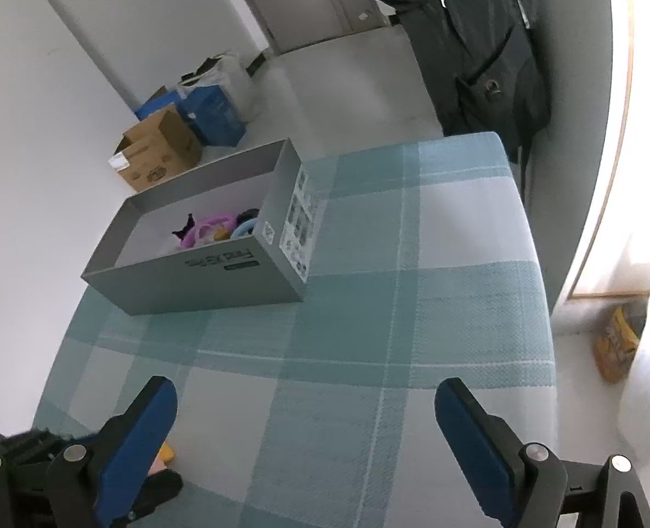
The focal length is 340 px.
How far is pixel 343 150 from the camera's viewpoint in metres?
1.07

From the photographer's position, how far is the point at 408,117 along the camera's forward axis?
1.07 m

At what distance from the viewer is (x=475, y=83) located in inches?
12.69

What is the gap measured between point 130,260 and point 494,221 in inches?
11.86

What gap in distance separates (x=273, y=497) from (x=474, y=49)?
0.46 m

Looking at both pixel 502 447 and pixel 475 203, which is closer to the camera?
pixel 502 447

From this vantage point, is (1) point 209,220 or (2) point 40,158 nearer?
(1) point 209,220

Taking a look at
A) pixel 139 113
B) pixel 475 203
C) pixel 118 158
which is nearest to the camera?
pixel 475 203

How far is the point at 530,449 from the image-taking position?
6.4 cm

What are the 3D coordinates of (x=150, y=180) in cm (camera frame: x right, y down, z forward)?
(-62.1, -31.0, 107.1)

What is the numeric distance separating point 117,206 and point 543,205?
1.29 meters

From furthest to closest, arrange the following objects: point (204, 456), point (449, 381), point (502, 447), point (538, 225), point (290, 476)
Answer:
point (538, 225) > point (204, 456) > point (290, 476) > point (449, 381) > point (502, 447)

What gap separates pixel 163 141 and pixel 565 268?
1110mm

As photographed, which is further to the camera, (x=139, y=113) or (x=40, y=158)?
(x=139, y=113)

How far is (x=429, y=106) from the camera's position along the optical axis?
107.0cm

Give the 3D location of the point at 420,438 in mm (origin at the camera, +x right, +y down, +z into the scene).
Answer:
(45, 79, 135)

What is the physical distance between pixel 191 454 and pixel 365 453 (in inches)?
4.17

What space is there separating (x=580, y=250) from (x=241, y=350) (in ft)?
1.29

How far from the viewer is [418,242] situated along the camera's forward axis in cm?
20.6

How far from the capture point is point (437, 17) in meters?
0.31

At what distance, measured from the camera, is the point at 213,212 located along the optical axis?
0.29 meters

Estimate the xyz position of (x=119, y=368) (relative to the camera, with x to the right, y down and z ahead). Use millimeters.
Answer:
(-172, 86, 236)

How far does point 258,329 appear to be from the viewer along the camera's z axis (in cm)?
21.1
